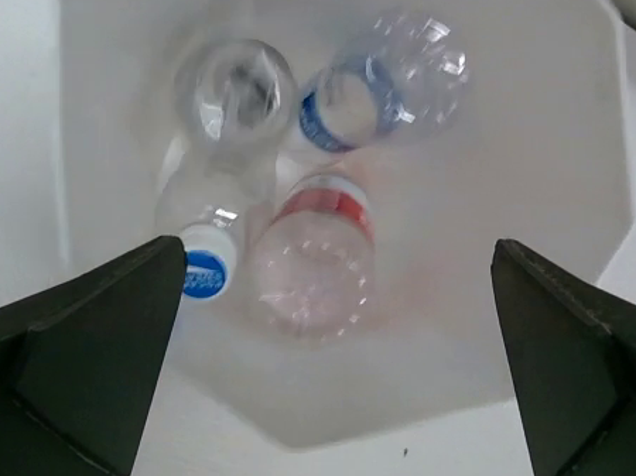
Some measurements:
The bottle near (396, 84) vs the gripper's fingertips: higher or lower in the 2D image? Higher
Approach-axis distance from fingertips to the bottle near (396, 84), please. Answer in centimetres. About 16.4 centimetres
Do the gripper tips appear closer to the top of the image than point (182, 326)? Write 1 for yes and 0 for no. 1
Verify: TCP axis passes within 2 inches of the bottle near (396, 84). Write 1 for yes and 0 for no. 0
